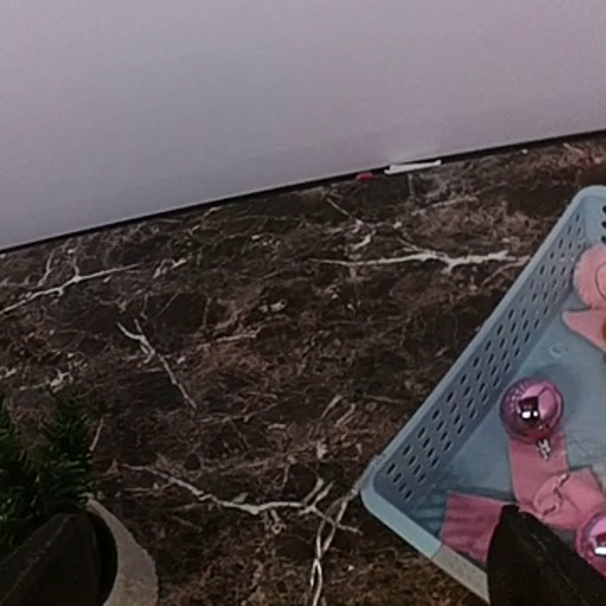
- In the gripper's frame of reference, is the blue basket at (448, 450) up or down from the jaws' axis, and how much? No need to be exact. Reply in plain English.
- Go 8 in down.
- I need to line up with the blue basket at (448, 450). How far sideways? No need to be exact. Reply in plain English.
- It's 4 in to the right.
